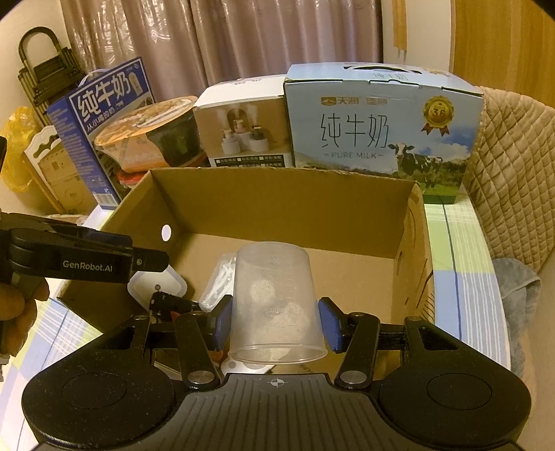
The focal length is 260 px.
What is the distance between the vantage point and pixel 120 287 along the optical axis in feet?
0.92

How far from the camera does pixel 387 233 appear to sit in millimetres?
285

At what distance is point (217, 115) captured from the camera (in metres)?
0.32

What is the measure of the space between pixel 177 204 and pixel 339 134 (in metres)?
0.24

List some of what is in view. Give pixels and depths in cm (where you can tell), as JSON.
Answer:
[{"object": "clear measuring cup", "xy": [274, 302]}, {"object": "cardboard box", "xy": [278, 194], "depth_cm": 28.9}]

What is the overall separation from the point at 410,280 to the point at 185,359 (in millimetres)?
198

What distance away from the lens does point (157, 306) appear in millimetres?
267

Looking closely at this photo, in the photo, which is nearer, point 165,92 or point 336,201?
point 336,201

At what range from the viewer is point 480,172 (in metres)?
0.38

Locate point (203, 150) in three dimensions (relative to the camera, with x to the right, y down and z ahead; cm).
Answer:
(-12.3, -15.0, 40.7)

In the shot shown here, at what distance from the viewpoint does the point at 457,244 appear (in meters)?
0.32

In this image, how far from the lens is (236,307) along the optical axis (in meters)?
0.13

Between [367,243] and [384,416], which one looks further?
[367,243]

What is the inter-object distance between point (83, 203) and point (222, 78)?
0.93 m

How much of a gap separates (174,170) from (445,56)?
51.3 centimetres

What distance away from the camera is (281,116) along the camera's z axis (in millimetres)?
310

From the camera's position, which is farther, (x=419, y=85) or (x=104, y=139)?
(x=104, y=139)

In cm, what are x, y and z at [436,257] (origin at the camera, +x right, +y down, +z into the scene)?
(22.0, 2.4, 31.0)
